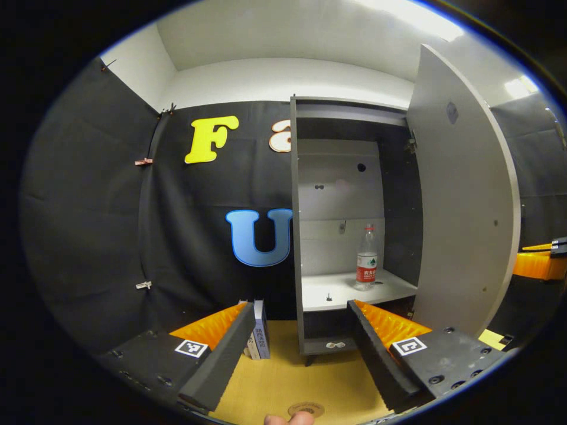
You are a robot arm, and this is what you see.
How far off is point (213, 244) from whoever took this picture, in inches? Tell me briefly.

33.1 inches or so.

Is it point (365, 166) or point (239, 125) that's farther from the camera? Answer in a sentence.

Point (239, 125), it's more distant.

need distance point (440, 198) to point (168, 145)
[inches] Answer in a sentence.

My estimate is 46.2 inches.

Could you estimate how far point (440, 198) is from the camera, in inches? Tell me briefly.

13.4 inches.

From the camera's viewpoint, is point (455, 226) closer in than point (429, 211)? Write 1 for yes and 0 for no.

1

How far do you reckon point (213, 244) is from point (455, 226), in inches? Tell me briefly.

Around 35.8 inches, point to point.

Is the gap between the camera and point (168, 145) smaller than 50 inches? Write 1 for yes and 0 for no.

1

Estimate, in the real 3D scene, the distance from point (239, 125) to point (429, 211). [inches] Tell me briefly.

~37.4 inches

